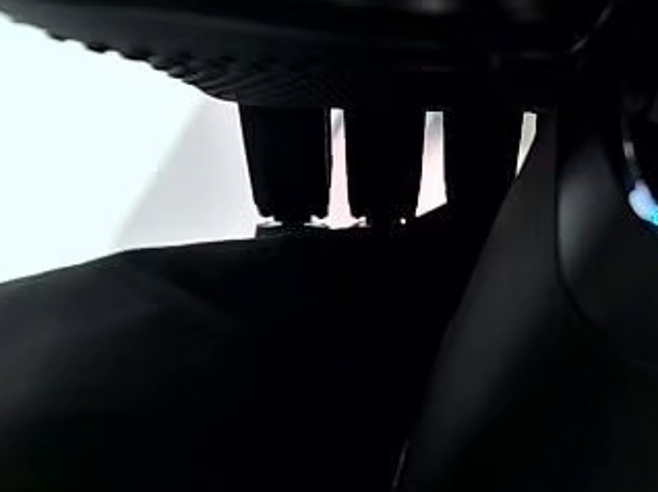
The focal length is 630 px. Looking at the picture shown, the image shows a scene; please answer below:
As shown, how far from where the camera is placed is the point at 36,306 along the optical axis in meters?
0.118

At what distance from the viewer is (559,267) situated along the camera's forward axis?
0.184 feet

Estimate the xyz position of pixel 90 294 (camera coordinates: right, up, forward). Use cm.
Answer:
(-3.9, -0.8, 11.7)

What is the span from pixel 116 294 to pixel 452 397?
0.216 feet

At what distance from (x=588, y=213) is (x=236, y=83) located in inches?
1.75

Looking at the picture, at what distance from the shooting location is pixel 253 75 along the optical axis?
71 millimetres

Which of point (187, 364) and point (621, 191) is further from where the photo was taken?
point (187, 364)

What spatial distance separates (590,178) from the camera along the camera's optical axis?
0.171 ft

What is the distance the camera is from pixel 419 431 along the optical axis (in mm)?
80

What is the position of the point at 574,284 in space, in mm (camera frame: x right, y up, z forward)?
(23, -4, 55)

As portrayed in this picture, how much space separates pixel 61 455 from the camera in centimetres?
9.8

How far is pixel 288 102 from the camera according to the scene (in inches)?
3.29

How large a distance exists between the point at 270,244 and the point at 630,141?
0.074 meters

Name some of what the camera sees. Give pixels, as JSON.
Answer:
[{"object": "black cloth", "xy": [52, 476]}]

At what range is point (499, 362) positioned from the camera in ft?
0.213
